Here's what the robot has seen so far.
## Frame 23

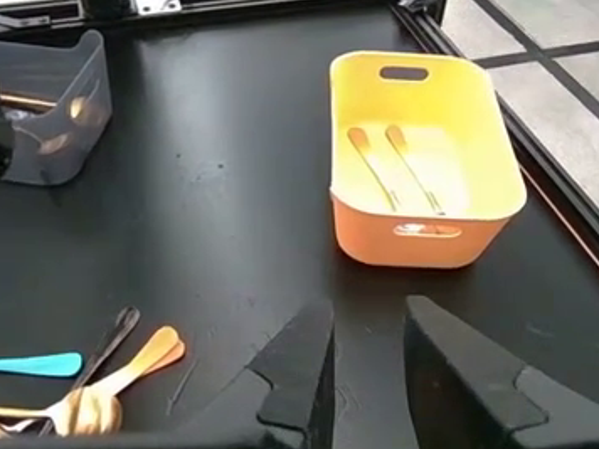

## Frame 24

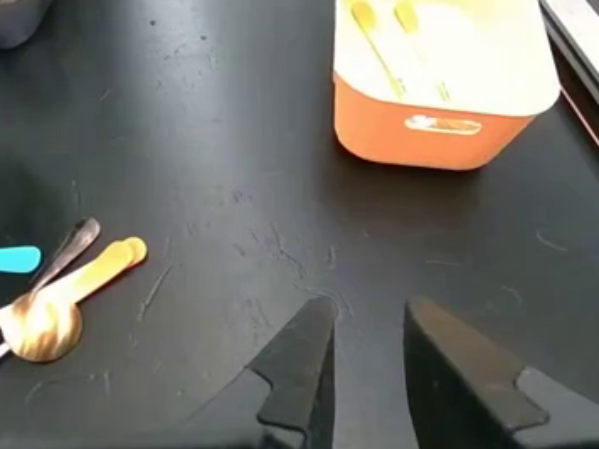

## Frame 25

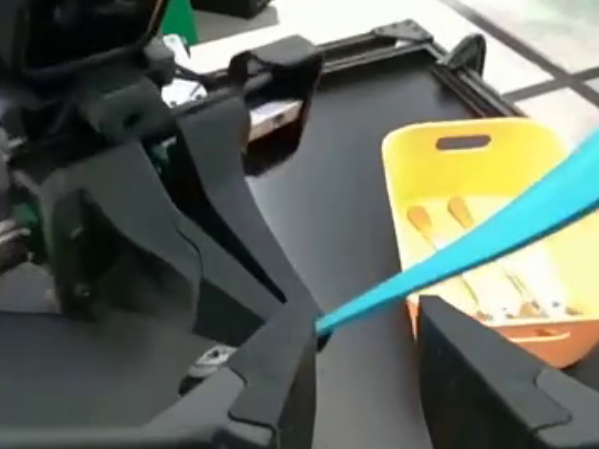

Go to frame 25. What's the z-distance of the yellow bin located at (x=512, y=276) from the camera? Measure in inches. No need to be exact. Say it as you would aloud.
seventeen inches

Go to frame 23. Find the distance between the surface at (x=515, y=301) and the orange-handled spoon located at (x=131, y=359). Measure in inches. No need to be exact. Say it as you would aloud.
twelve inches

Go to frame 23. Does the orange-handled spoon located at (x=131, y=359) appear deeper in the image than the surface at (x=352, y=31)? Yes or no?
no

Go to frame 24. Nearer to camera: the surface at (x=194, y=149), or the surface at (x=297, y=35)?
the surface at (x=194, y=149)

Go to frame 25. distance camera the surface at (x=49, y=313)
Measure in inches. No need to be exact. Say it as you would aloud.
nineteen inches

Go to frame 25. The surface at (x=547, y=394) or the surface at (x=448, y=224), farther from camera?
the surface at (x=448, y=224)

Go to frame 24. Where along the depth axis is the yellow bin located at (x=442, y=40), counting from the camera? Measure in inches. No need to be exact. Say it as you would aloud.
nineteen inches

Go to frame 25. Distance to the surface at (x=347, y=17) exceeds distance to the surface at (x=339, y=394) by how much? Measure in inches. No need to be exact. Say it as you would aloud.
eighty-eight inches

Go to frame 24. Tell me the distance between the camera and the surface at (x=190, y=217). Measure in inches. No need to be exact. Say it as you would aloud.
fifteen inches

